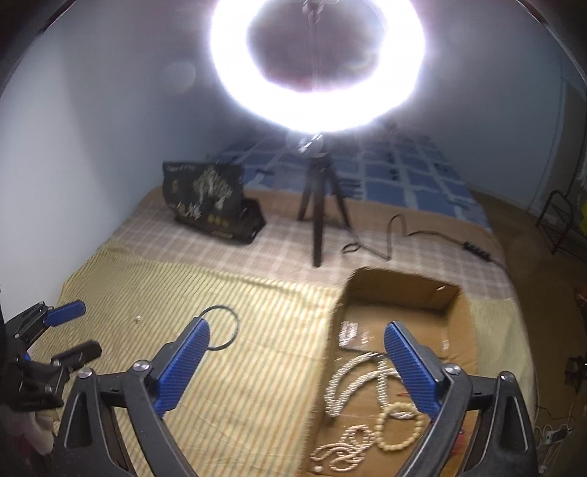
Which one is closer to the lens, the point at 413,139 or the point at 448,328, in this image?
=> Closer: the point at 448,328
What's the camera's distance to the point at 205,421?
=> Estimated at 199 millimeters.
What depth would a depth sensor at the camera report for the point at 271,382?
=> About 238 millimeters.
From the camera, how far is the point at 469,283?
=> I'd say 315 millimeters.
